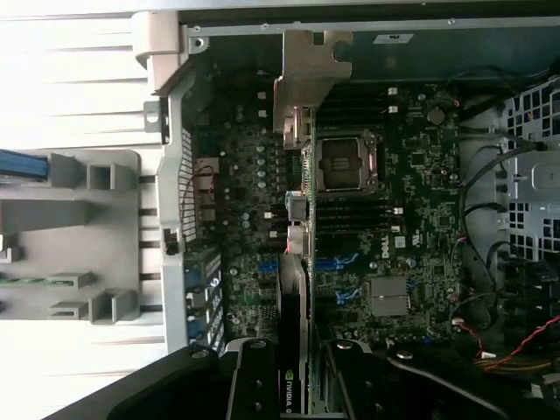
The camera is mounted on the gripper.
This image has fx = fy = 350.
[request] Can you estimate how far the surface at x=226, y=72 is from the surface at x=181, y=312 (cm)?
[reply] 23.4
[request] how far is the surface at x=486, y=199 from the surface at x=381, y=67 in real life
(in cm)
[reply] 20.8
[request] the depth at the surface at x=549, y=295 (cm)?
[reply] 33.3
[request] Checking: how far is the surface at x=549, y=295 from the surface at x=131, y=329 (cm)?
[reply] 46.0
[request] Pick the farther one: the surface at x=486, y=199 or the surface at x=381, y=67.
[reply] surface at x=486, y=199
